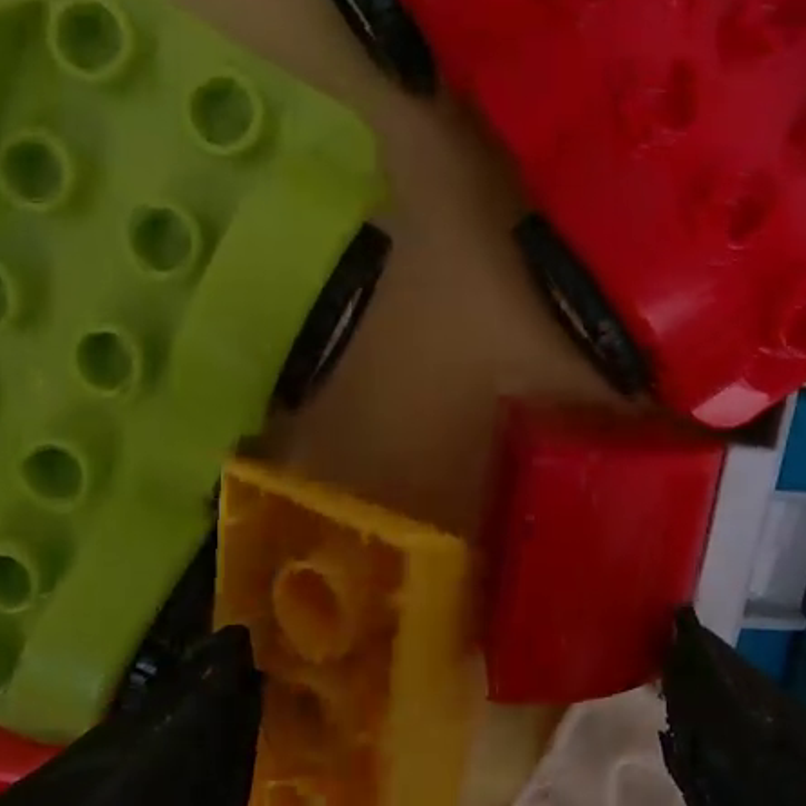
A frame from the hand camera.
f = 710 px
Question: Answer left or right: which side of the hand is the red brick located at (602,549) on in the photo?
Answer: right

Question: Which direction, right or left, would a robot push the yellow brick located at (316,604) to get it to the red brick located at (602,549)?
Answer: right

Question: Should the gripper go up or down in the frame to retreat from the yellow brick located at (316,604)?
Answer: down

